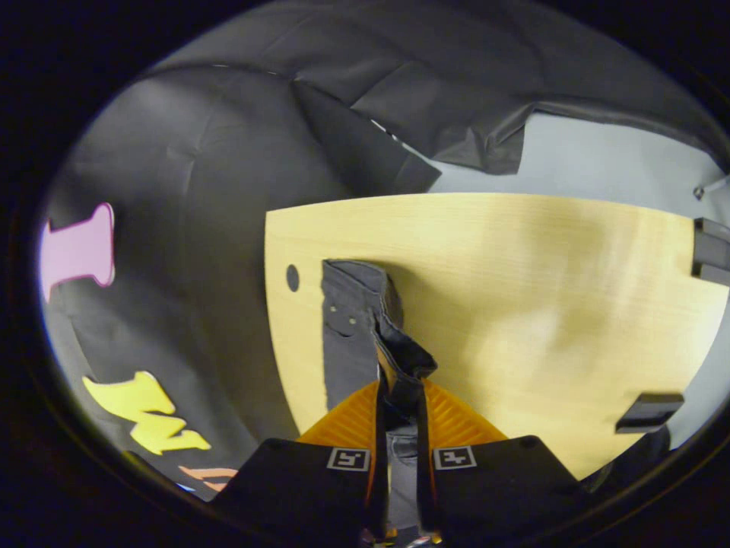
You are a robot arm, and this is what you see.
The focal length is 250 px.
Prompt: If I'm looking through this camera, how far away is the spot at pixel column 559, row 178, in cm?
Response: 62.6

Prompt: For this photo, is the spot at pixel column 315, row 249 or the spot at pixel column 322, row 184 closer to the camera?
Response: spot at pixel column 315, row 249

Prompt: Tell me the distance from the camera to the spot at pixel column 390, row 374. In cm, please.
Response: 13.2

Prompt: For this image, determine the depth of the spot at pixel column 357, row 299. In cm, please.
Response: 30.8

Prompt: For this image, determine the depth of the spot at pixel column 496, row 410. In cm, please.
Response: 19.5

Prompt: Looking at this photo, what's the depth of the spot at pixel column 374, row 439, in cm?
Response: 7.7

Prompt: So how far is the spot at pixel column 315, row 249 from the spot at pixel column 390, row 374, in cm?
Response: 29.3

